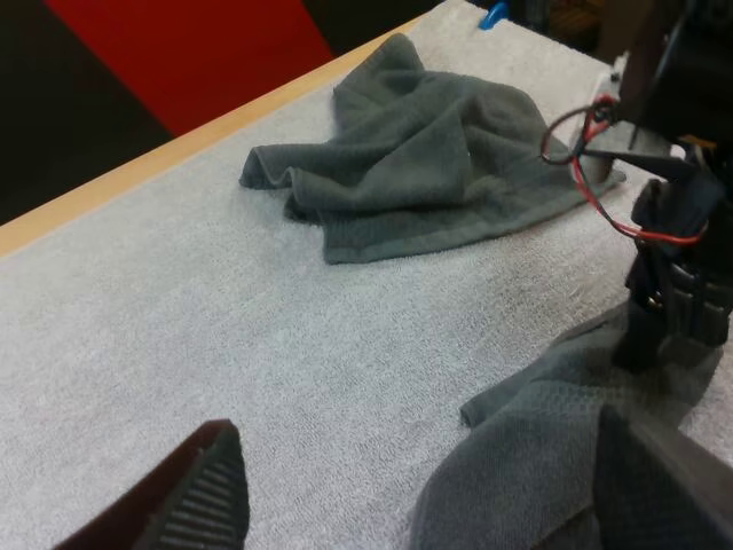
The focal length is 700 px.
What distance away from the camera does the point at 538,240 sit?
0.587 meters

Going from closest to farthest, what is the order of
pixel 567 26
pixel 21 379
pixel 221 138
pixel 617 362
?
pixel 617 362
pixel 21 379
pixel 221 138
pixel 567 26

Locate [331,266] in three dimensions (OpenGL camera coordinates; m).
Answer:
(-0.042, 0.018, -0.580)

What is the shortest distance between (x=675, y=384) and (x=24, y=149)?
825 millimetres

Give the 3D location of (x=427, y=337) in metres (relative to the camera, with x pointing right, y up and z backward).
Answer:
(0.035, -0.038, -0.529)

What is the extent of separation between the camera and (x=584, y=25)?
5.532 feet

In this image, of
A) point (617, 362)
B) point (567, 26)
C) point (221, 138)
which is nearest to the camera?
point (617, 362)

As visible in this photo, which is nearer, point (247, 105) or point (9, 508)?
point (9, 508)

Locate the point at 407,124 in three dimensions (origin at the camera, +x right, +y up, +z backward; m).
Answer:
(0.023, 0.146, -0.622)

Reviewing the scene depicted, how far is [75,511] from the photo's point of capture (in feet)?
1.494

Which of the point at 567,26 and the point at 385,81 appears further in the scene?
the point at 567,26

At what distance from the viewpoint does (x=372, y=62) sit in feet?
2.442

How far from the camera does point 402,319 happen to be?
0.541 metres

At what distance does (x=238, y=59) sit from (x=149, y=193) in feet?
1.538

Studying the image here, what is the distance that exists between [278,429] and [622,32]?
4.352ft

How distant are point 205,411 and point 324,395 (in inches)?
3.35

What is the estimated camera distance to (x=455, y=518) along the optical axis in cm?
40.4

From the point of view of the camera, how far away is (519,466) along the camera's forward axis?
15.74 inches

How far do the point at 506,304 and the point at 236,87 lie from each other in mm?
699

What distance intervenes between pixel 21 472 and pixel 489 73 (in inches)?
22.51

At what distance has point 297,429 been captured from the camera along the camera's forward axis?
1.590 ft

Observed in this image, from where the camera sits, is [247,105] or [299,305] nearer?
[299,305]

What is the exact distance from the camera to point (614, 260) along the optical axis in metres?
0.568
